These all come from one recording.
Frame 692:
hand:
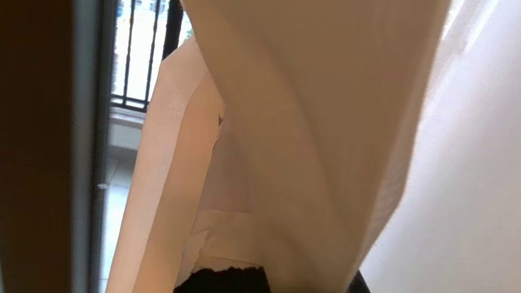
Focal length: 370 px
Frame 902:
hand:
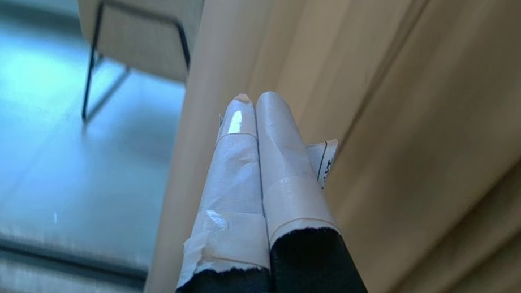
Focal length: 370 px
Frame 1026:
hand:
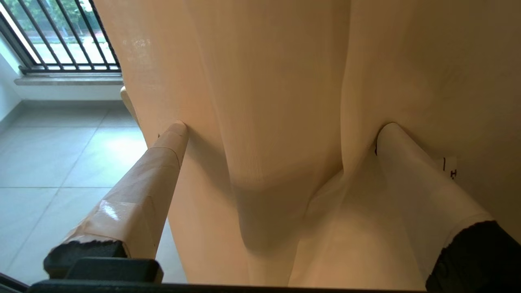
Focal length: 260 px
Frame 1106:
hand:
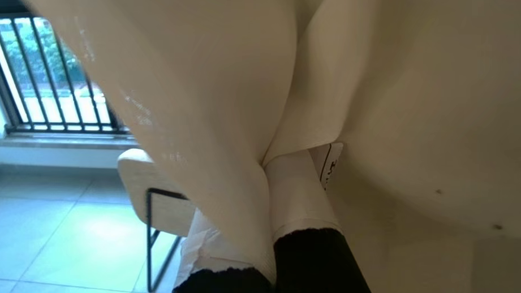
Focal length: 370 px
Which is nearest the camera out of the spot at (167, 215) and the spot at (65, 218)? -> the spot at (167, 215)
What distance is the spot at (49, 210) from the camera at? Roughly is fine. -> 2163 millimetres
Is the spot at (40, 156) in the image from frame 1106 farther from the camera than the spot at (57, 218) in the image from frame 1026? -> yes
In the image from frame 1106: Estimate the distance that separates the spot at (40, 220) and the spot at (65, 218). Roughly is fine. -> 155 millimetres
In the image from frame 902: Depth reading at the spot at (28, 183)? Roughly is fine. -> 1391 millimetres
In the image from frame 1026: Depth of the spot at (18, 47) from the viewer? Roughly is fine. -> 2015 millimetres
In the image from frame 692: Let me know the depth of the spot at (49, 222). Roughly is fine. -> 355 millimetres
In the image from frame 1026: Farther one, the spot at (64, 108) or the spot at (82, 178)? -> the spot at (64, 108)
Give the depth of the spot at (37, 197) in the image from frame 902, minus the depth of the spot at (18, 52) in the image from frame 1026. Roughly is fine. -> -677 millimetres
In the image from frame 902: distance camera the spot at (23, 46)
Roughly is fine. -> 1966 millimetres
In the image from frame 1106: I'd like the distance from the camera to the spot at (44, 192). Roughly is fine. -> 2302 millimetres
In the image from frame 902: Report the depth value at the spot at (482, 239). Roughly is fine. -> 340 millimetres
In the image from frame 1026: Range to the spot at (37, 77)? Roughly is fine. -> 2126 millimetres
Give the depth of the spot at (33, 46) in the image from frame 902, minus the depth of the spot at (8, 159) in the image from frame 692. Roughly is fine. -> 1679 millimetres
